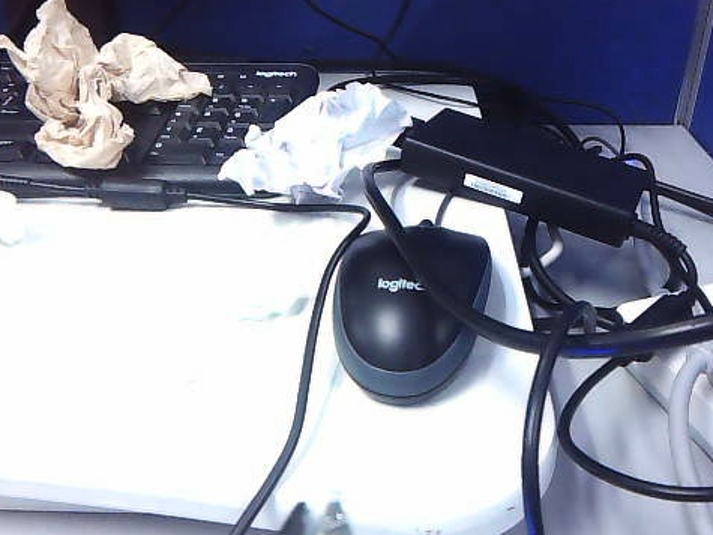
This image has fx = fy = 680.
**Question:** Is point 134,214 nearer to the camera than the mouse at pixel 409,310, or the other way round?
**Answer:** The mouse at pixel 409,310

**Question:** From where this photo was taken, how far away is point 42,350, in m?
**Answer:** 0.287 m

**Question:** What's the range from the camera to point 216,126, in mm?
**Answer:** 423 mm

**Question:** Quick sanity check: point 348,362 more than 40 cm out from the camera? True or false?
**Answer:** False

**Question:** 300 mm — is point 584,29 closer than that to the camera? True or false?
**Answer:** False

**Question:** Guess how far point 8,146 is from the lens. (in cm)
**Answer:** 41.2 cm

